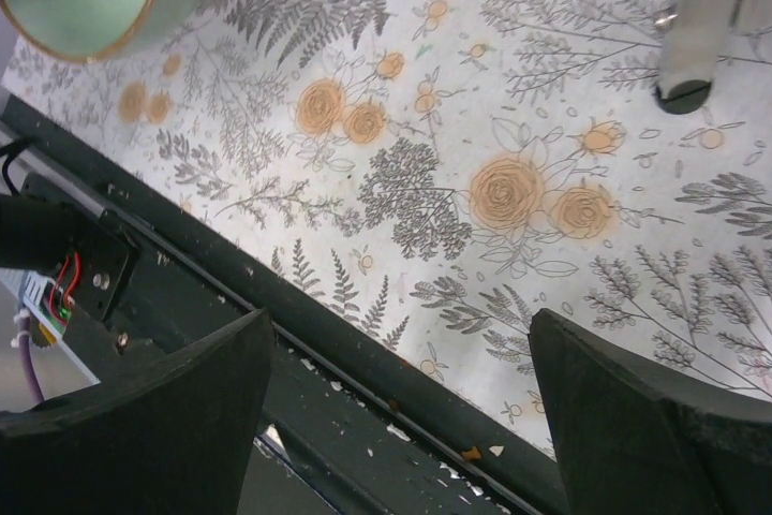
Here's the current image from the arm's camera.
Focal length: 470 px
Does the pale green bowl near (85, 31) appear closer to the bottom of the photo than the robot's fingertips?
No.
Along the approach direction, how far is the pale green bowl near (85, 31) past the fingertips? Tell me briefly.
Estimated 163 mm.
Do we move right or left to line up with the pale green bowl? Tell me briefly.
The answer is left.
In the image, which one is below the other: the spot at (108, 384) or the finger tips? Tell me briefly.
In the image, the spot at (108, 384) is below the finger tips.
